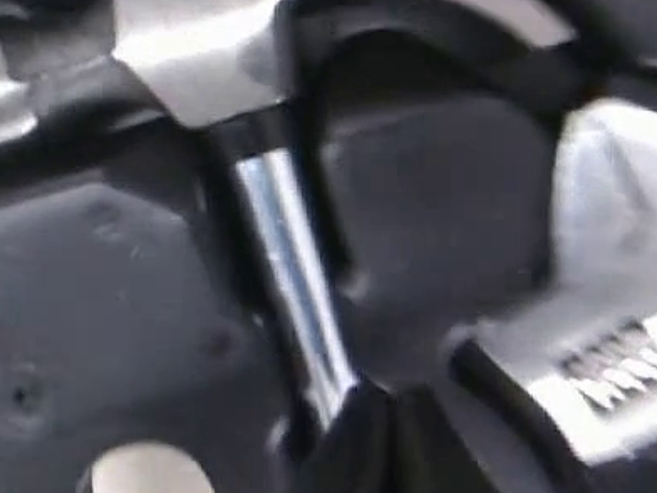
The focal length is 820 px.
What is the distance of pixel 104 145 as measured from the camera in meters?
0.133

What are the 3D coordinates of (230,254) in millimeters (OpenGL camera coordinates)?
(-16, -1, -138)

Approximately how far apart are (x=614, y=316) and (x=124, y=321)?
81 millimetres

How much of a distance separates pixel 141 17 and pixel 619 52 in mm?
73

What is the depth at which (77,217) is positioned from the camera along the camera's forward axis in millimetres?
133

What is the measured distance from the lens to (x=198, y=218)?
0.438 ft

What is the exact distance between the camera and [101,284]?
0.136 m

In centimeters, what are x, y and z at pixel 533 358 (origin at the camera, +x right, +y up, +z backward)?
(3.5, -1.9, -14.1)

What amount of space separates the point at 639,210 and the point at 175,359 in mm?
80

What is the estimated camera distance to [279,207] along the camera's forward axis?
137mm

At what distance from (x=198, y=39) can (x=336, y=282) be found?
0.149ft

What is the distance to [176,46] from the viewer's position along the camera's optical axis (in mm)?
127

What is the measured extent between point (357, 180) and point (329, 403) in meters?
0.040

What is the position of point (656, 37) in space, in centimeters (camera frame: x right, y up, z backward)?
(5.0, 3.2, -12.4)

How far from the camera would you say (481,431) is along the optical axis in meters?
0.148

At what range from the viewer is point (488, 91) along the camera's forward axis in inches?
5.21

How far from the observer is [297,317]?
0.141 meters
